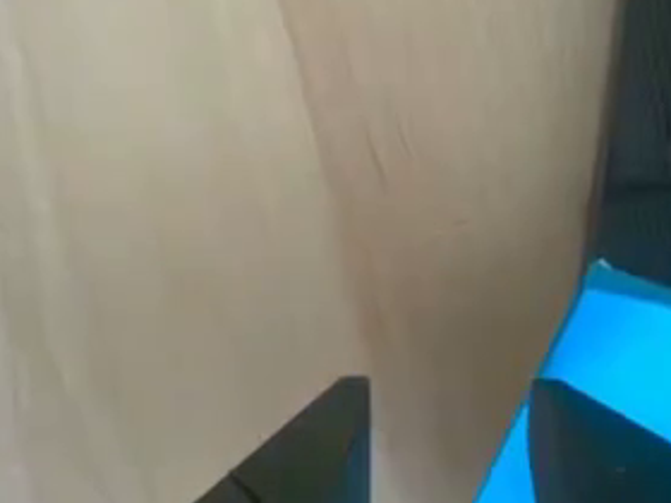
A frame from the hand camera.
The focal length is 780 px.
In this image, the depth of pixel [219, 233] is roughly 153 mm.
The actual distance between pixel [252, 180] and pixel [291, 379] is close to 39 mm.
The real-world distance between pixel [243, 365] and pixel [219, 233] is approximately 26 mm.
